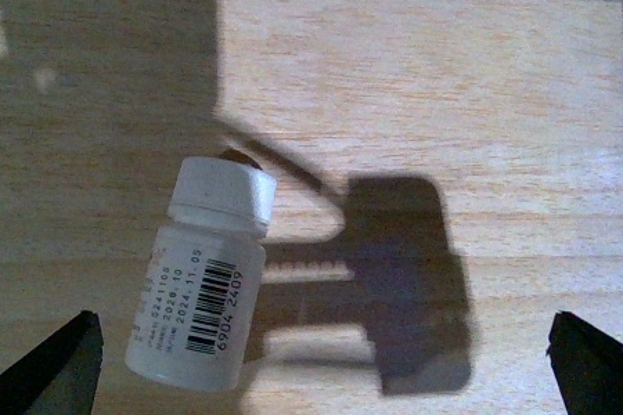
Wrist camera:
(1) The drawer at (458, 79) is the target. How far do I shift sideways and vertically to align?
Solution: 4.6cm to the right and 2.1cm up
(2) how far forward along the gripper's pointing direction is the drawer at (458, 79) relative to the finger tips
Solution: roughly 8.7cm
